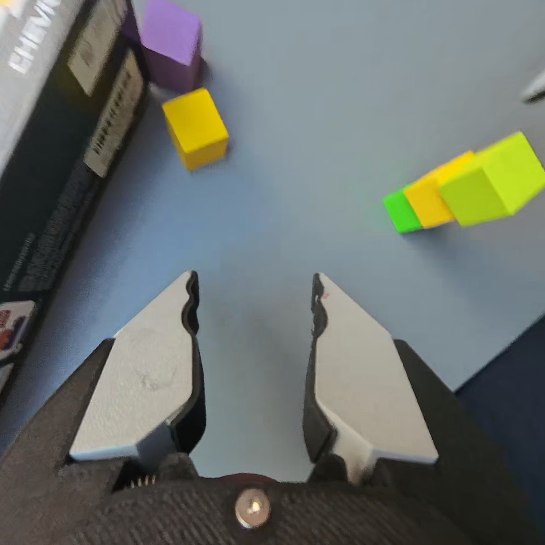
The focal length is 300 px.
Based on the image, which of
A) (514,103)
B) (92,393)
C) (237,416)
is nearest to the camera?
(92,393)

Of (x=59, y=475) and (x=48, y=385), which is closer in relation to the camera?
(x=59, y=475)

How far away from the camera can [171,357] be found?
80mm

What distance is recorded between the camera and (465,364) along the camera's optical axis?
21.8 centimetres

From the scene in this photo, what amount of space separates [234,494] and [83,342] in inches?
5.86

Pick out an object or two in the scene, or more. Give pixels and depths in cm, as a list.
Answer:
- purple cube [173, 44]: 15.6 cm
- dark printed carton [19, 179]: 9.9 cm
- yellow cube [196, 128]: 15.7 cm

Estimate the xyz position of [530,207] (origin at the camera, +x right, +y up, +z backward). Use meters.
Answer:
(0.191, 0.045, -0.240)

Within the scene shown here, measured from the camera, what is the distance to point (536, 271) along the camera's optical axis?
238 millimetres

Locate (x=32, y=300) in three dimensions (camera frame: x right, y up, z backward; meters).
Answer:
(-0.115, -0.014, -0.132)

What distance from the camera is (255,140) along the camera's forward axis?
0.190 metres

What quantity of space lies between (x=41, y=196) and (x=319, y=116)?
0.535ft

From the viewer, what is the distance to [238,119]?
18.8cm

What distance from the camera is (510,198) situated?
0.453 feet

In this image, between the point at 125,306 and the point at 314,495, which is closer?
the point at 314,495

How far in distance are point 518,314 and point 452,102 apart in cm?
16.0

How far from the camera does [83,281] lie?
0.522ft

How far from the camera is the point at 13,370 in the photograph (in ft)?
0.462

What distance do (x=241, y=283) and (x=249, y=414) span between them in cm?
8.3
